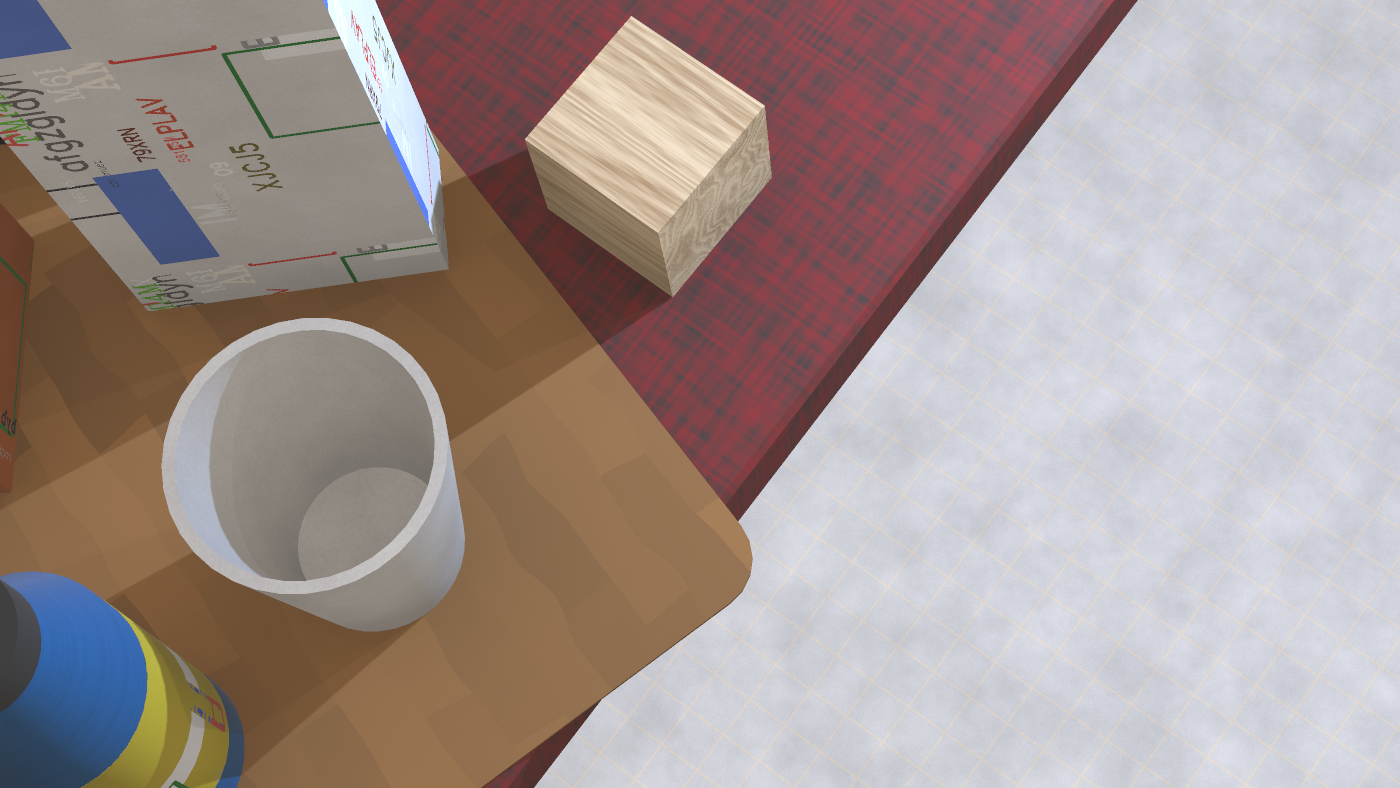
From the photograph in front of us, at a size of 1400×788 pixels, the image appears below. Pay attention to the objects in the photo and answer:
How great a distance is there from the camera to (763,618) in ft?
4.823

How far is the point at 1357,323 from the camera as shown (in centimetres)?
150.7

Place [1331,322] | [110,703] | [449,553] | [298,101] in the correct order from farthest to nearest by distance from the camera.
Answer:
[1331,322], [449,553], [298,101], [110,703]

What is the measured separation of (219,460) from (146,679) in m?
0.062

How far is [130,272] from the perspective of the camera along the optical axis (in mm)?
574

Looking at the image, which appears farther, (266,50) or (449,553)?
(449,553)

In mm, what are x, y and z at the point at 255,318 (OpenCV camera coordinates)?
(-120, -20, 597)

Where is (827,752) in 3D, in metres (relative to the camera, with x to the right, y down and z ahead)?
(0.083, 0.233, 1.438)

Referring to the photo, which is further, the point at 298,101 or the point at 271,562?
the point at 271,562

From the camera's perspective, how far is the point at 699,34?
61.7cm

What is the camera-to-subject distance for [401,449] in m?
0.562

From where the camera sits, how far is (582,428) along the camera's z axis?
580 mm

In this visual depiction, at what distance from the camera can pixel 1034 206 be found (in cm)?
155.3

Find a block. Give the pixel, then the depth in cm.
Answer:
(651, 155), 55.8 cm

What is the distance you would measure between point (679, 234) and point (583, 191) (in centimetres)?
2.7

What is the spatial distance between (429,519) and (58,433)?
14.6 centimetres

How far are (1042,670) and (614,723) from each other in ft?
0.925

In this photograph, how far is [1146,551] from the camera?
1466 mm
